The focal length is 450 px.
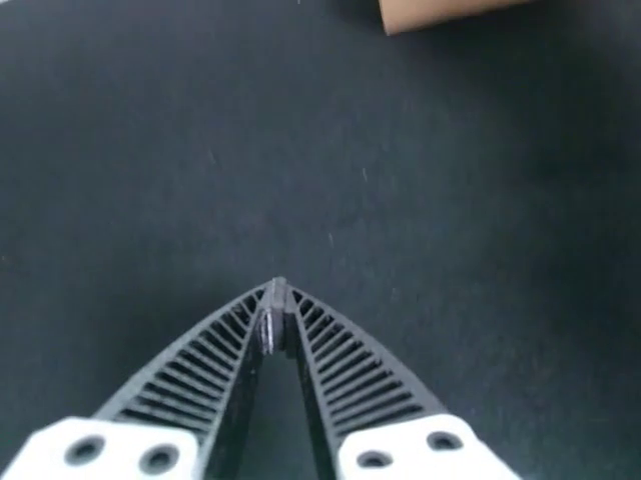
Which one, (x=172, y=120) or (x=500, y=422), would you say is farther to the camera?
(x=172, y=120)

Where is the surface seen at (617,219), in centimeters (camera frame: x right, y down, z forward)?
(11.1, -0.8, 17.0)

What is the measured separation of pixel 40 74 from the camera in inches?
12.40

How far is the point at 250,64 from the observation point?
26.2 cm

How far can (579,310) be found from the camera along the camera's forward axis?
0.159 metres

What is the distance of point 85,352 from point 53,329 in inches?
0.96

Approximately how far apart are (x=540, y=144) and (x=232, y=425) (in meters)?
0.168

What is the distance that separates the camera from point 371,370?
0.096 metres

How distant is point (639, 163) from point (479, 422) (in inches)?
4.68

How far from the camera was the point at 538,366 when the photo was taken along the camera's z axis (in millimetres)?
155

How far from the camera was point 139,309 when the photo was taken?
0.679 feet

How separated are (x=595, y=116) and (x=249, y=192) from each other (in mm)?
156

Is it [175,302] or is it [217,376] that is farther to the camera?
[175,302]

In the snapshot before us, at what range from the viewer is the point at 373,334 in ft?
0.573

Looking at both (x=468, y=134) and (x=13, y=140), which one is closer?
(x=468, y=134)

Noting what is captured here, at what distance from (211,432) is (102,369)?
142 mm

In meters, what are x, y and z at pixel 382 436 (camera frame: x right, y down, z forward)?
(0.010, 0.033, 0.077)

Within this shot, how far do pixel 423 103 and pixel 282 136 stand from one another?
0.071 meters

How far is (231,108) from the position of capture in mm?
250

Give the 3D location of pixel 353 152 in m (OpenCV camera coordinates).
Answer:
(0.015, -0.042, 0.216)

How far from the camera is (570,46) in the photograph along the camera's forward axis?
21.0cm

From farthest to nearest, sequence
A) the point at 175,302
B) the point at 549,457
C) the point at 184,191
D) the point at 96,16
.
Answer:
1. the point at 96,16
2. the point at 184,191
3. the point at 175,302
4. the point at 549,457

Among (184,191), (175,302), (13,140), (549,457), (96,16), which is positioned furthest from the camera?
(96,16)
